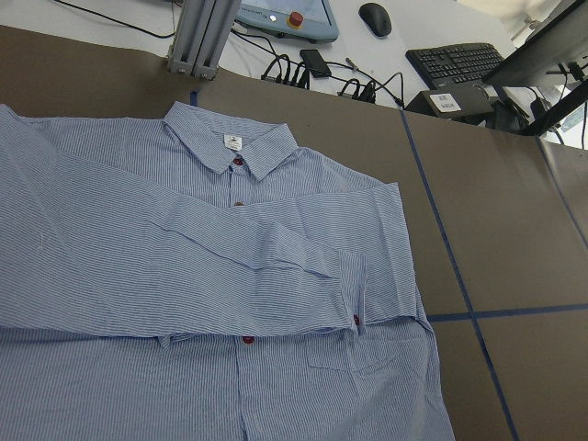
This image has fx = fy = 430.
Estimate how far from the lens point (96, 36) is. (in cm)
about 71.9cm
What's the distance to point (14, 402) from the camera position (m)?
about 0.355m
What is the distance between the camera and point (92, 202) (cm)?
about 46.8cm
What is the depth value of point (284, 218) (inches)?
about 22.5in
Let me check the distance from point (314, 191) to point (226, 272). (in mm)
about 195mm
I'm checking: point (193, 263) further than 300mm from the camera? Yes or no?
yes
